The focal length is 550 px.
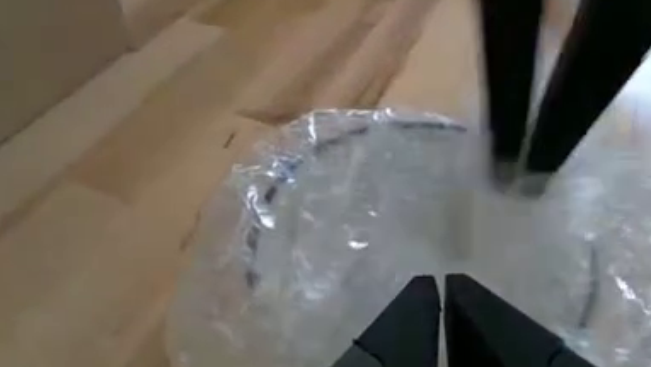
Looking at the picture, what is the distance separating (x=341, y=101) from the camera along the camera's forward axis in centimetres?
35.1

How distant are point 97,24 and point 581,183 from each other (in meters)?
0.302

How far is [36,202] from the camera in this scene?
29.3cm

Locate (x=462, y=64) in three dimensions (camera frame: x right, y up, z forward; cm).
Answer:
(9.5, 8.2, 37.6)

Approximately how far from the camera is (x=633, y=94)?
1.145 feet

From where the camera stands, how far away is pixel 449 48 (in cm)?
39.0

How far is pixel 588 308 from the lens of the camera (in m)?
0.234

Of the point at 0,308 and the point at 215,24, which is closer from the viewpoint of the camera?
the point at 0,308

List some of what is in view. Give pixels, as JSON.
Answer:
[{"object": "bubble wrap", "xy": [333, 231]}]

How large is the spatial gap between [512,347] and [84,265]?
9.53 inches

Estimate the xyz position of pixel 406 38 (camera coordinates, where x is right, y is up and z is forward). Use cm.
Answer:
(5.9, 10.5, 39.9)

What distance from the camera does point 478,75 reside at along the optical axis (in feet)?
1.201

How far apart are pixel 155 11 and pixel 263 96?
128mm

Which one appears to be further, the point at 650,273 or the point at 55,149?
the point at 55,149

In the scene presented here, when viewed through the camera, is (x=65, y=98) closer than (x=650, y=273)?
No

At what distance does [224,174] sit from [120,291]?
0.082 meters

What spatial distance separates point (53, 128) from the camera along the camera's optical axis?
1.081 ft

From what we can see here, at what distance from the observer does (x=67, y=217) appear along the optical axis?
0.286 m
